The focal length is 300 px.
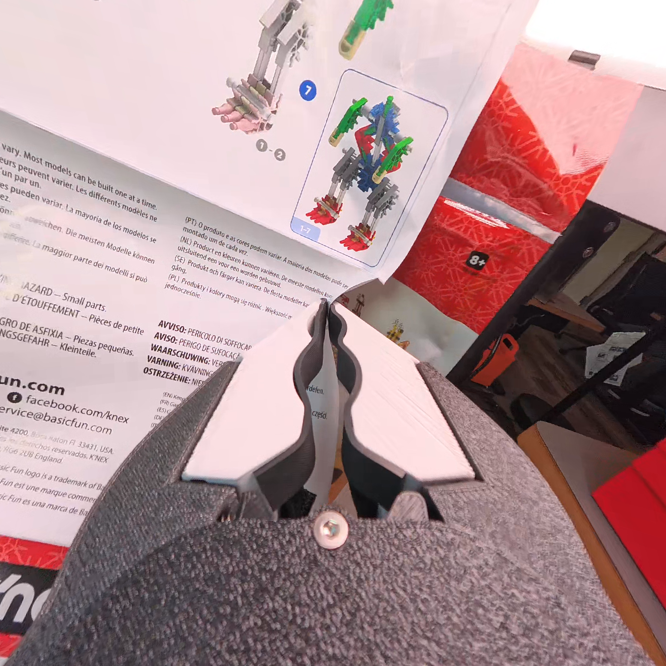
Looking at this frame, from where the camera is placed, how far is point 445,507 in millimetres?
59

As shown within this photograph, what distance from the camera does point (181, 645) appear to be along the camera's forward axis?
0.039m

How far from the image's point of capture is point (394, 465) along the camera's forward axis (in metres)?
0.066

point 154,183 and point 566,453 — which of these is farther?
point 566,453

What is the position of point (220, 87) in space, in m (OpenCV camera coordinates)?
(-0.039, -0.084, 0.104)

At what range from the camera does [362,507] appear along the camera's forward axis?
7.26 inches

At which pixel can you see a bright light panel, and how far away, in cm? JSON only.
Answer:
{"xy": [612, 23], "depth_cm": 16.0}

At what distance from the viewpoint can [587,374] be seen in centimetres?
256.9

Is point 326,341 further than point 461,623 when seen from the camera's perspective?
Yes

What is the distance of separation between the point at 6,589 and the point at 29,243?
12.0cm

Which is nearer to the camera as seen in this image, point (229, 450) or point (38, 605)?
point (229, 450)

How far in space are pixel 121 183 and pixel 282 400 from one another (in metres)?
0.101

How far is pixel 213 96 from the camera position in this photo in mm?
105

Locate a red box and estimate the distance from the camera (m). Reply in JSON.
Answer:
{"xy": [515, 210], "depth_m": 0.126}

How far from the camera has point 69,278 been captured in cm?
11.1

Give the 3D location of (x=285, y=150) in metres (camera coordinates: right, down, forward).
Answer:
(-0.018, -0.067, 0.113)

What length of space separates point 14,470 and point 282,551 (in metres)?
0.122

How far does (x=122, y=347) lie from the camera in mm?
117

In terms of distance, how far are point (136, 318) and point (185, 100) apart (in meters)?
0.080
